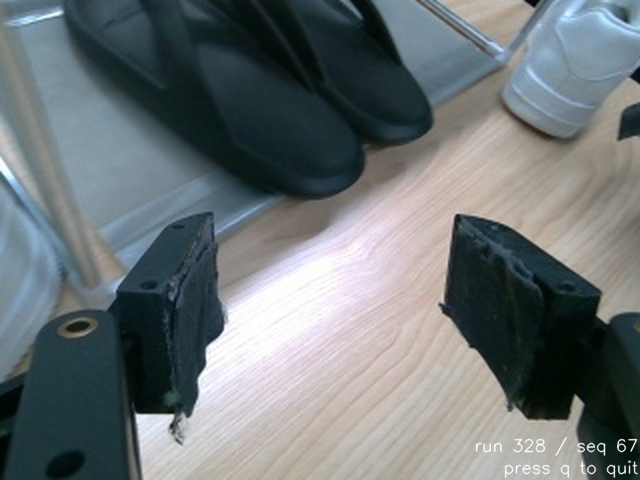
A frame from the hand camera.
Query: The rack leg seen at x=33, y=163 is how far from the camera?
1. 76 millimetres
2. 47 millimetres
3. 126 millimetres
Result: 3.
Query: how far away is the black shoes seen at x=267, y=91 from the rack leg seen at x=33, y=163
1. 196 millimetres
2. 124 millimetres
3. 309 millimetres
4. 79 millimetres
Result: 1.
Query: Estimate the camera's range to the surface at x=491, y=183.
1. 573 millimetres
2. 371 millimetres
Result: 2.
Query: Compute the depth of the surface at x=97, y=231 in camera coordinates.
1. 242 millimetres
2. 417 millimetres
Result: 1.
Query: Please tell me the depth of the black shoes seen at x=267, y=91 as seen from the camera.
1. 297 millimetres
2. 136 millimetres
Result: 1.
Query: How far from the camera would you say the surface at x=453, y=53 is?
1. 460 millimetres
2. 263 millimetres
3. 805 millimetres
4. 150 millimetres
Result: 1.
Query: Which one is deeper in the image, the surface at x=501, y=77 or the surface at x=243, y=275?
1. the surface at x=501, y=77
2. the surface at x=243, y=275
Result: 1.
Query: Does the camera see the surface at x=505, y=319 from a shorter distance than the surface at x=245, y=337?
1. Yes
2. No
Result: 1.
